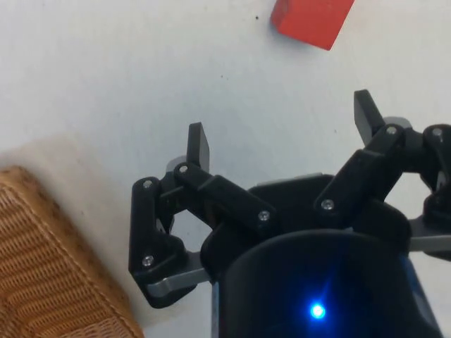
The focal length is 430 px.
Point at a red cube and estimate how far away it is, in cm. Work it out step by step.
Position in the image: (311, 20)
Endpoints: (272, 25), (342, 25)
Span in pixels = 342 - 272 = 70 px
Actual span ≈ 5.9 cm
Distance = focal length · actual span / span in pixels = 430 · 5.9 / 70 = 36.2 cm
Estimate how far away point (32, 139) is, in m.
0.445
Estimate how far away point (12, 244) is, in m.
0.497
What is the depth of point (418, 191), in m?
0.515
